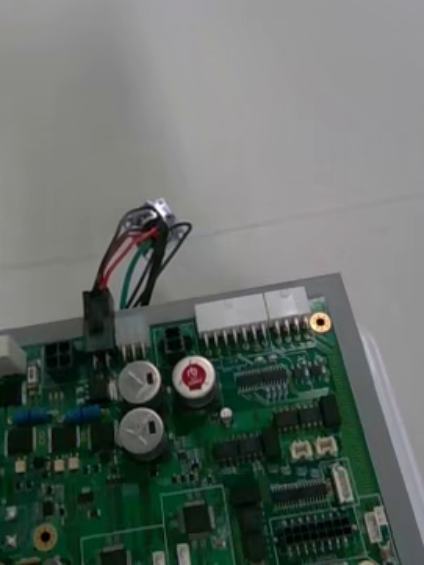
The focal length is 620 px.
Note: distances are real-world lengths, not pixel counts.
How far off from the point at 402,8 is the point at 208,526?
52.5 centimetres

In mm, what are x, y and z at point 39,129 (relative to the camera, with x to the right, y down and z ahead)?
(-155, -138, 538)

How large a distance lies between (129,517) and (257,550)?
0.052 meters

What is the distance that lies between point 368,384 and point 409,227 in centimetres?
22.2

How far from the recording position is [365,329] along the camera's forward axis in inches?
16.65

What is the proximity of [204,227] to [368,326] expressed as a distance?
141mm

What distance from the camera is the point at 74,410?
269 millimetres

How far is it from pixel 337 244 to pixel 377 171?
0.257 ft

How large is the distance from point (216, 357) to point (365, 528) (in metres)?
0.089

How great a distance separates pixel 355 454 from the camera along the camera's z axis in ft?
0.844

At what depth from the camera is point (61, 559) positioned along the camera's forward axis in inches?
9.63

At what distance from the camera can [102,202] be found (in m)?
0.492

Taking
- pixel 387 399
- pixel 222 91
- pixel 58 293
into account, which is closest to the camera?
pixel 387 399

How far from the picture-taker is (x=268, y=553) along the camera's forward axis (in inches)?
9.54

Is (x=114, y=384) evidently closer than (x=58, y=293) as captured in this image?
Yes

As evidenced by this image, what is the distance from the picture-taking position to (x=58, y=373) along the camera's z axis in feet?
0.903

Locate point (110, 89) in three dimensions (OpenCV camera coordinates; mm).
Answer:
(-94, -179, 556)

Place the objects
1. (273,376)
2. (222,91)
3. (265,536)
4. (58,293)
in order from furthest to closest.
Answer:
(222,91) > (58,293) > (273,376) > (265,536)

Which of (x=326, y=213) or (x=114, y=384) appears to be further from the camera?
(x=326, y=213)

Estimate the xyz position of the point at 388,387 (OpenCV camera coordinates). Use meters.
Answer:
(0.112, 0.066, 0.402)

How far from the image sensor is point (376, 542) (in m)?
0.241

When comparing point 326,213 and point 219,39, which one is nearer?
point 326,213

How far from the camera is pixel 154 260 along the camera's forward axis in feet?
1.260
